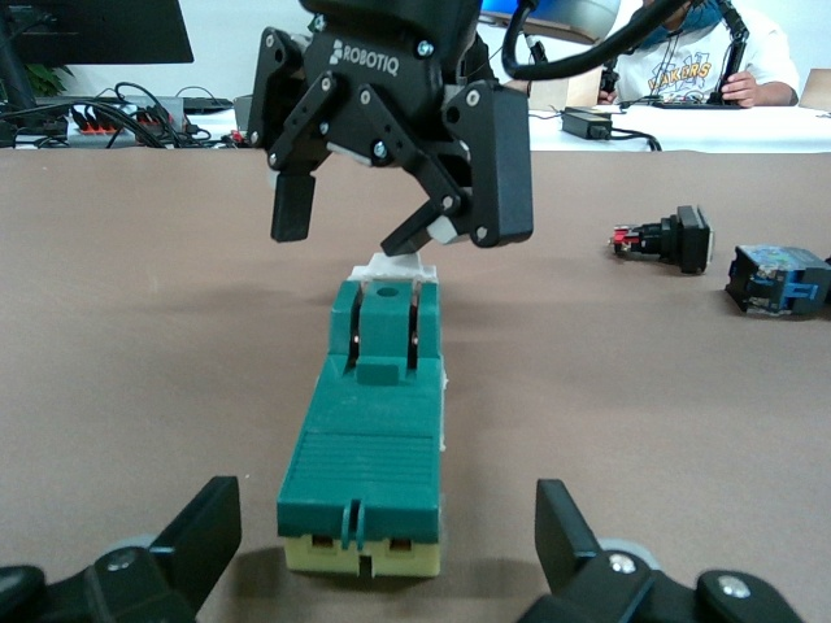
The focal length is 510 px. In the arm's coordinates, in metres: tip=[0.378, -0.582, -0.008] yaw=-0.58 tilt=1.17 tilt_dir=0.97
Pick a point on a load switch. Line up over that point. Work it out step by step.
Load switch: at (369, 440)
Where the gripper would land: (387, 507)
Error right in the picture ≈ -0.004 m
Error up in the picture ≈ -0.001 m
Picture right, in the arm's axes = (cos(yaw), sin(yaw)) = (cos(-0.58), sin(-0.58)) = (0.836, -0.548)
Picture up, in the arm's axes = (-sin(yaw), cos(yaw)) = (0.548, 0.836)
Move = error right × picture right + error up × picture up = -0.004 × (0.836, -0.548) + (-0.001) × (0.548, 0.836) = (-0.004, 0.001) m
New position = tip + move = (0.378, -0.582) + (-0.004, 0.001) = (0.374, -0.581) m
Distance to move = √((-0.004)² + 0.001²) = 0.004 m
Lined up before moving (within 0.02 m)? 0.004 < 0.02, so yes
